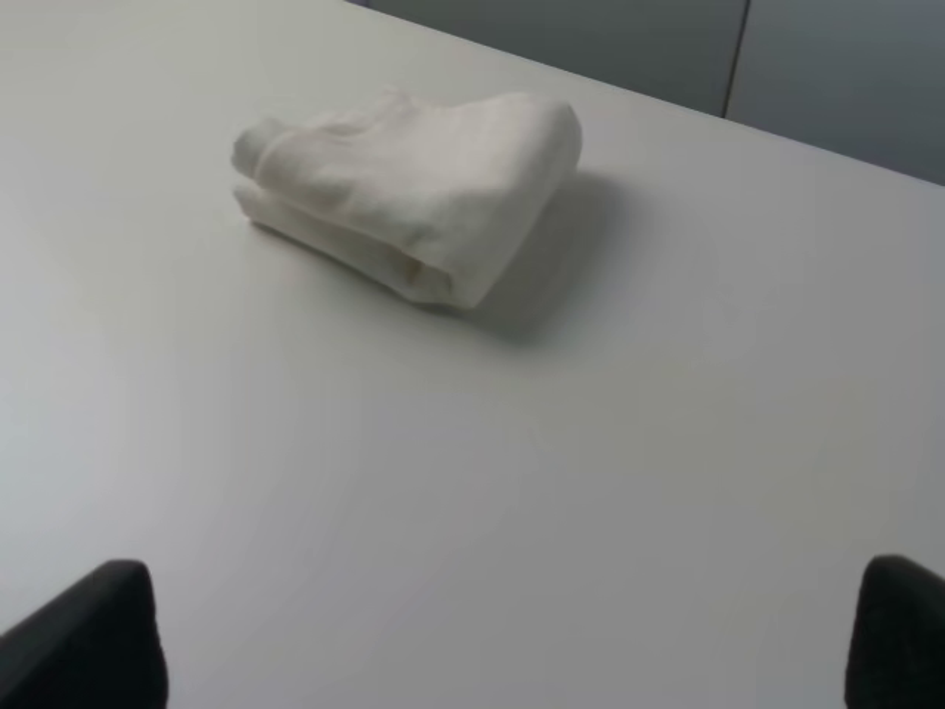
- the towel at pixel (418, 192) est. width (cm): 19
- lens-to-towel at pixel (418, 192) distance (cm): 51
